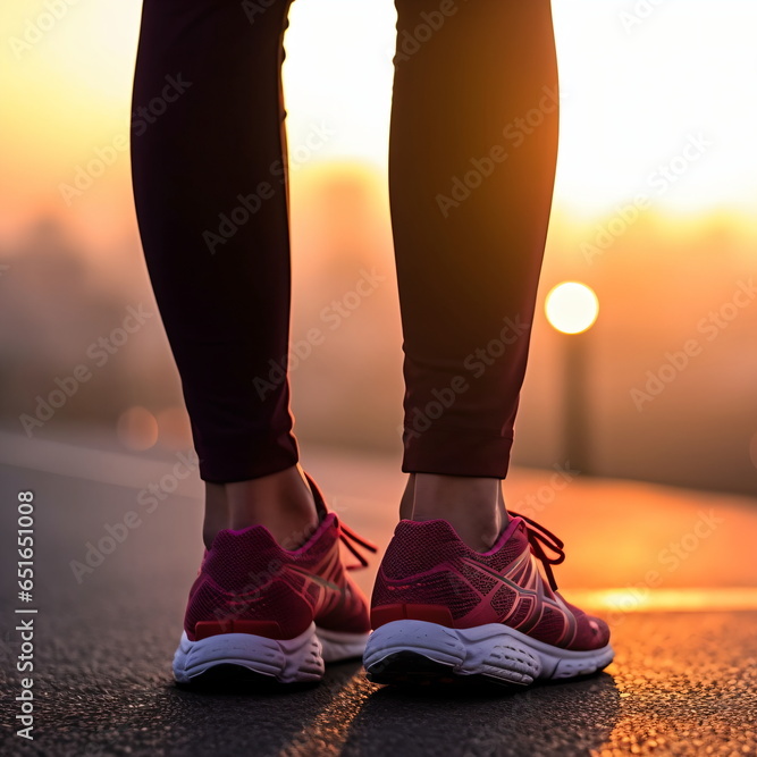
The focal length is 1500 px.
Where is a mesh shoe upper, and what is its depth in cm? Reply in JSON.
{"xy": [478, 586], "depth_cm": 110.8}
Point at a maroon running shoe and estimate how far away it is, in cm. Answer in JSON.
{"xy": [477, 610], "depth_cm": 110.0}
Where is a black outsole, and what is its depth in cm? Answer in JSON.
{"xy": [432, 675], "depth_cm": 108.0}
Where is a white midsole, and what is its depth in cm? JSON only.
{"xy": [484, 652], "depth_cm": 109.1}
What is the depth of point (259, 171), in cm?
111.0
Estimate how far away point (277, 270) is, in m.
1.12
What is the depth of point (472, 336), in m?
1.11
